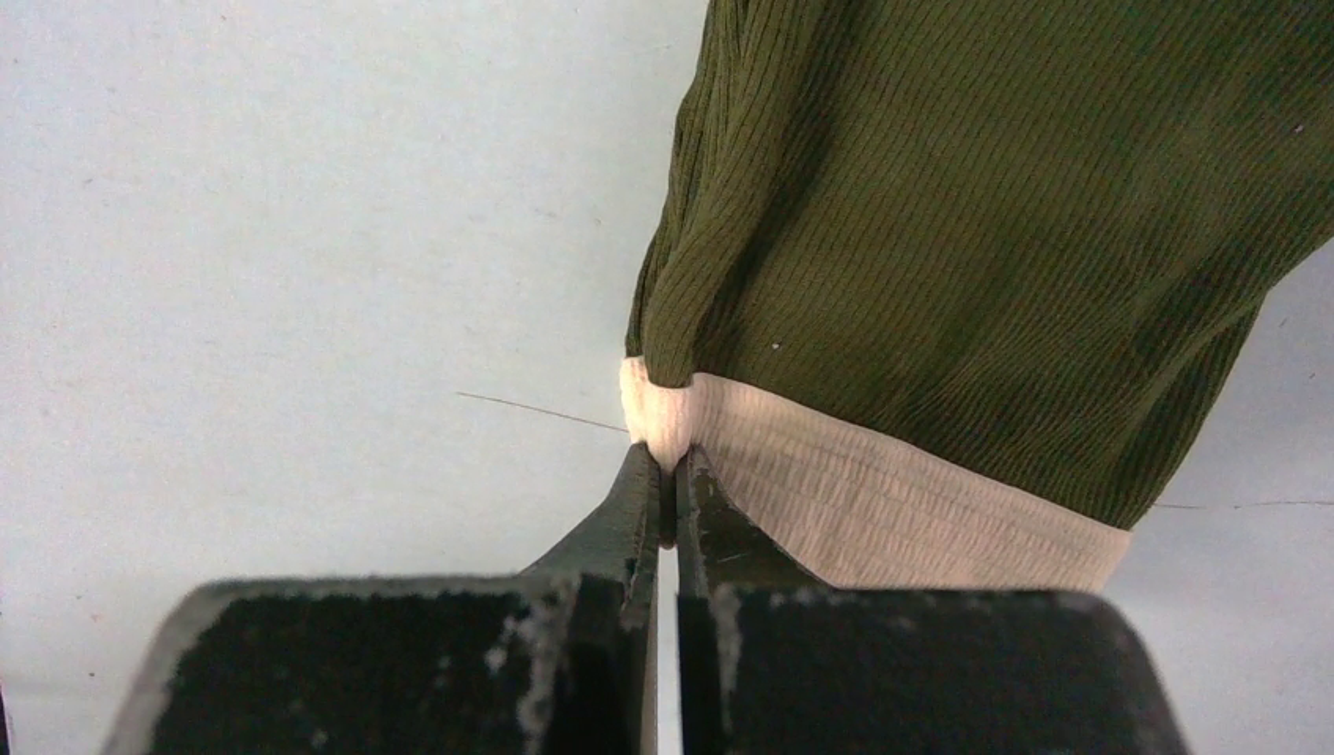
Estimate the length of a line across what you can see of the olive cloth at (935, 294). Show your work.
Real span ≈ 12.5 cm
Edges: (636, 294), (1265, 294)
Span in pixels = 1265 - 636 = 629 px
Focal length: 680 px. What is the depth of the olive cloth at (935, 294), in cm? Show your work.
Depth = focal length × real span / span in pixels = 680 × 12.5 / 629 = 13.5 cm
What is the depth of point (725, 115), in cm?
11.8
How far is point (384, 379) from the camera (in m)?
0.140
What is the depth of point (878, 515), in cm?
14.6
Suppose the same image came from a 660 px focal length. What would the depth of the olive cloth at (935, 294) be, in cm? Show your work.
Depth = focal length × real span / span in pixels = 660 × 12.5 / 629 = 13.1 cm
